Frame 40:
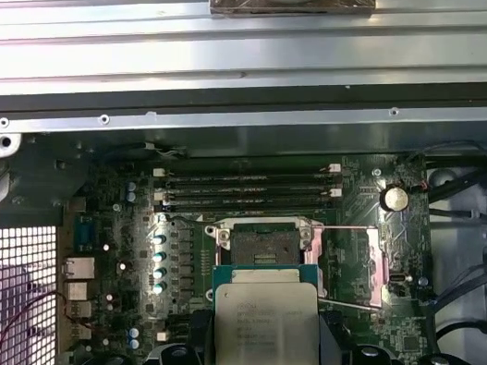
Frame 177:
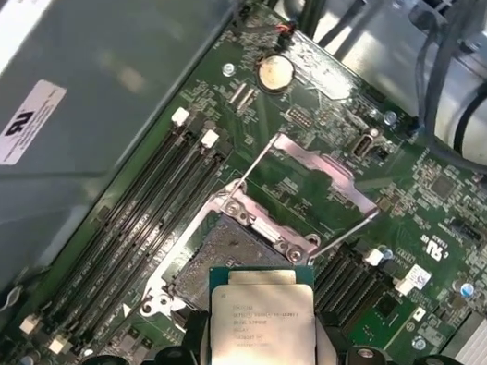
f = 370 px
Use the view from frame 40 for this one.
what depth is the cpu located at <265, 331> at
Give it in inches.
5.9 in

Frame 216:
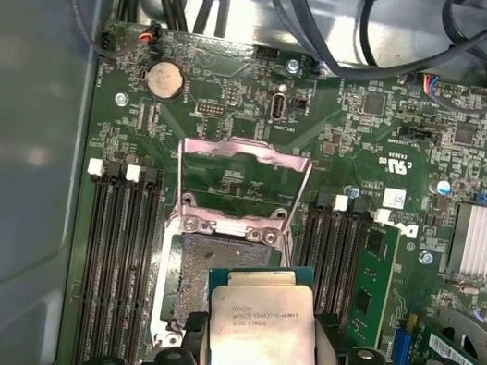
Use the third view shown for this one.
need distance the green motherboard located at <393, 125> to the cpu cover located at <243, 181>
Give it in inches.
3.8 in

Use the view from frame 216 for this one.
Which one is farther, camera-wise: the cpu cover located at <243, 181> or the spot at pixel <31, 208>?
the cpu cover located at <243, 181>

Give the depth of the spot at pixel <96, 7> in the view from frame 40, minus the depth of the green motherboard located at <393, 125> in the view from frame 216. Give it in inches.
5.4 in

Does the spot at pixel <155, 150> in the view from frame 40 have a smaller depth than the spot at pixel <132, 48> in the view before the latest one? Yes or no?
no

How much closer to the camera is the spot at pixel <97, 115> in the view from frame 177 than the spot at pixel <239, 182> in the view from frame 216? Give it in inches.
2.6 in

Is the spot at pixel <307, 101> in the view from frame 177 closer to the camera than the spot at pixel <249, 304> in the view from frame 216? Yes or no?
no

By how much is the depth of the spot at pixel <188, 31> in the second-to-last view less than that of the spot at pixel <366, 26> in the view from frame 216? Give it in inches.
1.6 in

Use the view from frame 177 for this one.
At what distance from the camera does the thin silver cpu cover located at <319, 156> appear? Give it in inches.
8.7 in

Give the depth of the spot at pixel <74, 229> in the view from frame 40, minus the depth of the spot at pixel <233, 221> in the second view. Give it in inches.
3.5 in

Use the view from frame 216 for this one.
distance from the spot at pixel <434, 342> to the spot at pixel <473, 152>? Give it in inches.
4.5 in

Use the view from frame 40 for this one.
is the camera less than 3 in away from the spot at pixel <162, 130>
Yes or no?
no

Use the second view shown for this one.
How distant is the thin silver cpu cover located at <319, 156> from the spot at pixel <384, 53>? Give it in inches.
3.2 in

